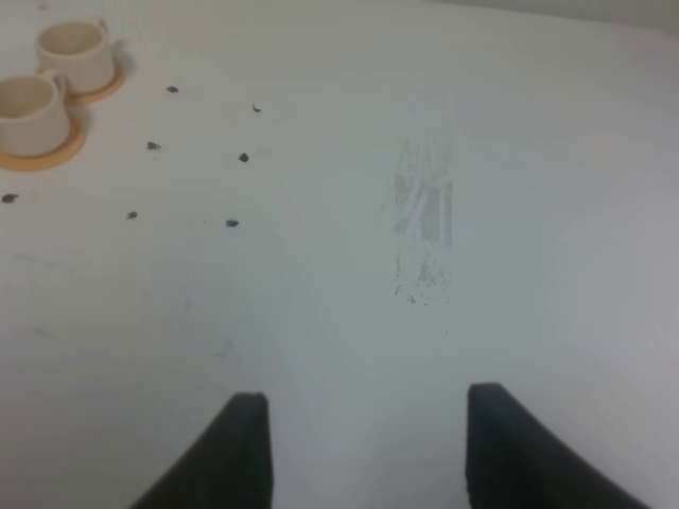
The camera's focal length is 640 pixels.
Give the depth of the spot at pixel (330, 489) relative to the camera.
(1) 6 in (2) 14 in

2

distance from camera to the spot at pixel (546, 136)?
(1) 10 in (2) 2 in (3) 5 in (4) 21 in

4

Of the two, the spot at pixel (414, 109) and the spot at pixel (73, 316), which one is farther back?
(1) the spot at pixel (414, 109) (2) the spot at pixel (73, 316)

1

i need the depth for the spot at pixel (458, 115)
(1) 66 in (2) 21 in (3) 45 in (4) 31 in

2

